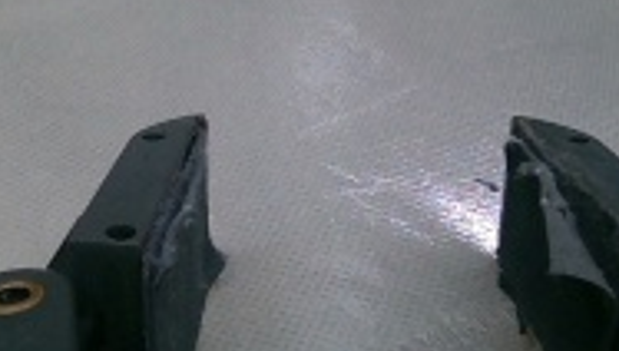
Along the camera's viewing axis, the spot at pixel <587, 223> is 8.6 cm out.
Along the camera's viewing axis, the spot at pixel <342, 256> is 13.2 cm out.
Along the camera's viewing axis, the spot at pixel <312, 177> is 16.0 cm out.
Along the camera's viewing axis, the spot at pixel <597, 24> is 21.1 cm out.
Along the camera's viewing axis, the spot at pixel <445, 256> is 13.2 cm out.
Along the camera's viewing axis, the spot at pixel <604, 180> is 8.9 cm out.
